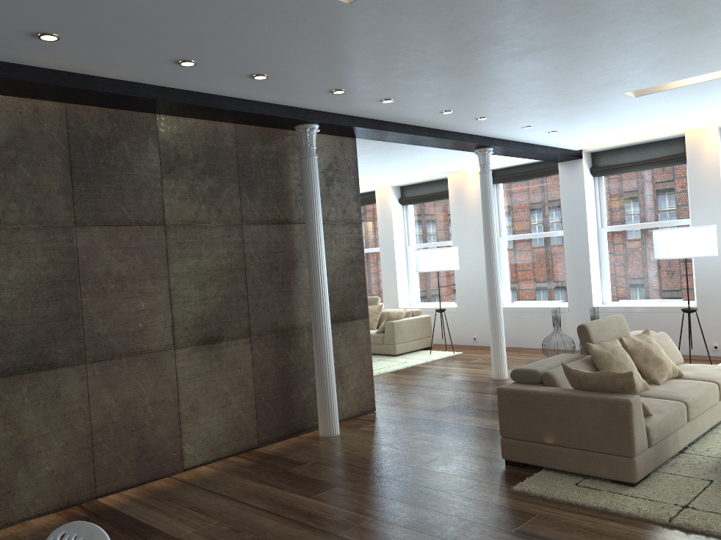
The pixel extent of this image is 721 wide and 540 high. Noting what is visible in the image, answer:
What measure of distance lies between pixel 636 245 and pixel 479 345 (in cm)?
305

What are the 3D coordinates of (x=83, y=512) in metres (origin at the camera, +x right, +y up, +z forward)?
(-1.92, -1.68, 4.51)

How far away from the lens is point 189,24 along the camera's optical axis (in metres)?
3.66

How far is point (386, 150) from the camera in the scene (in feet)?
27.3

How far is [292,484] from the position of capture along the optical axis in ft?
15.7

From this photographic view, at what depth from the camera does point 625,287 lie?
9719 millimetres

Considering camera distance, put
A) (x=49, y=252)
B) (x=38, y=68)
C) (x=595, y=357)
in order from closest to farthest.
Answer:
(x=38, y=68)
(x=49, y=252)
(x=595, y=357)

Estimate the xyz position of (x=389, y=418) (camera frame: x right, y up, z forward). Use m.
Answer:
(0.29, -1.50, 6.56)

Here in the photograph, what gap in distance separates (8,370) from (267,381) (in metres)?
2.19

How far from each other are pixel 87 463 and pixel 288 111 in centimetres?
324

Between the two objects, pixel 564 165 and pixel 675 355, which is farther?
pixel 564 165

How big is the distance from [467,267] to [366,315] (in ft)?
15.7

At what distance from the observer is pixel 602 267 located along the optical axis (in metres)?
9.94

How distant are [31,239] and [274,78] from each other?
2062mm

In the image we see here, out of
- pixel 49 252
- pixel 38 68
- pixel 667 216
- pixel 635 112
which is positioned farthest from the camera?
pixel 667 216

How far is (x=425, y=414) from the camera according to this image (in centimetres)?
663

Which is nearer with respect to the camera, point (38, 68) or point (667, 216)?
point (38, 68)

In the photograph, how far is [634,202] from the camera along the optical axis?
9.58 metres

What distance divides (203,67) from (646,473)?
13.2 feet

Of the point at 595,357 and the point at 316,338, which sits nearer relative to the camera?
the point at 595,357

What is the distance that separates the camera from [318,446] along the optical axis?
5730mm

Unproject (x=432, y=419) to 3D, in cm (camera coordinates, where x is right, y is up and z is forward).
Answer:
(71, -147, 640)

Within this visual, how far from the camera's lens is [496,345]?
815 centimetres
